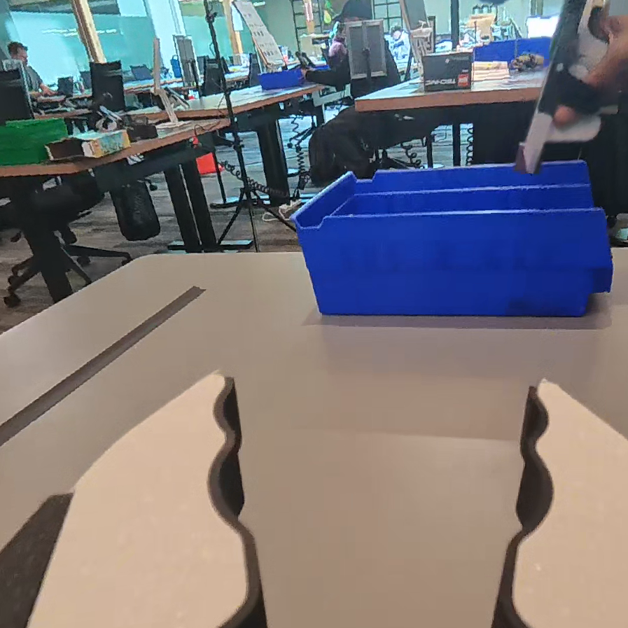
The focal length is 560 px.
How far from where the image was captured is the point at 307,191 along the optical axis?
15.487 feet

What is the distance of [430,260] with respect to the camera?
0.534 m

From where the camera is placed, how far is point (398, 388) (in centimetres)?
44.2

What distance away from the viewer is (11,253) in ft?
13.947

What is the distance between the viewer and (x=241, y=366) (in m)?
0.519

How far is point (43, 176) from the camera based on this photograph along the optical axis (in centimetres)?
237.1

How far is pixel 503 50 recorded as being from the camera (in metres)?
2.520

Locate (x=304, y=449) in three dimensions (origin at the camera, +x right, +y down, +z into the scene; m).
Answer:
(-0.005, 0.097, 0.386)

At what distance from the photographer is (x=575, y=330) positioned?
489mm

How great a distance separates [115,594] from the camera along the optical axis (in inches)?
2.79
